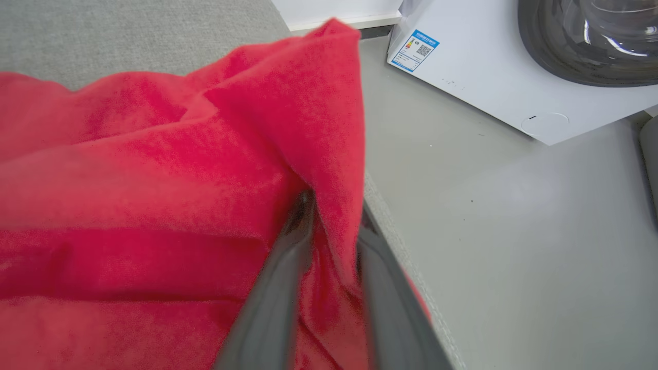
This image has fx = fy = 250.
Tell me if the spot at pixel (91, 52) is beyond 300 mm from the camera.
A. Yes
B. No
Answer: B
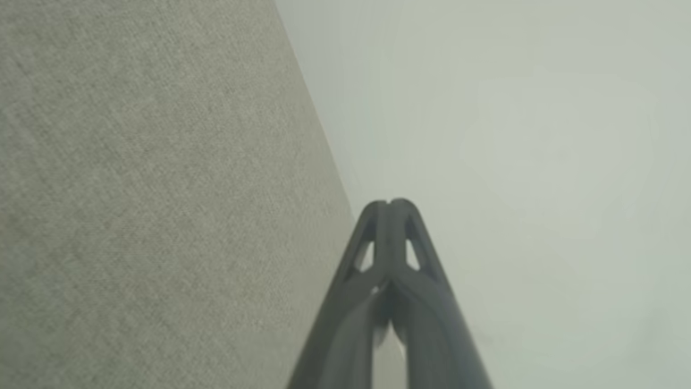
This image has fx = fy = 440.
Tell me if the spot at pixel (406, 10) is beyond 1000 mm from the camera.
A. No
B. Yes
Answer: A
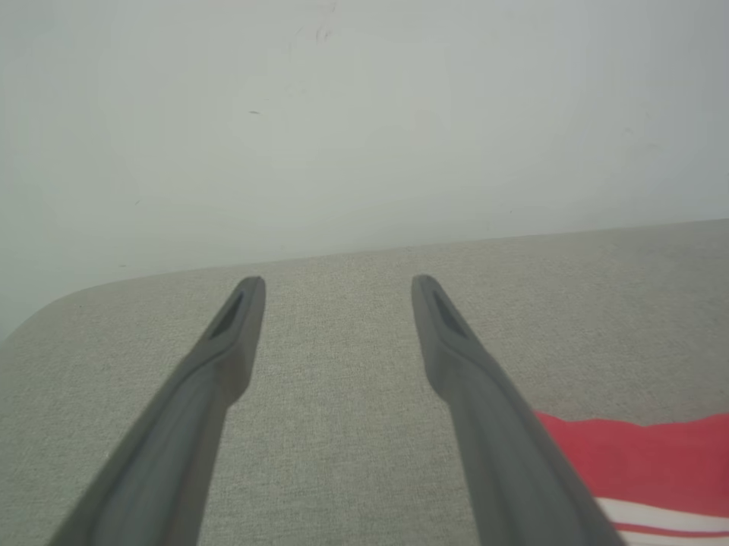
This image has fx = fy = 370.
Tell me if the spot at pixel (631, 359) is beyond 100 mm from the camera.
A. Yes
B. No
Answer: A
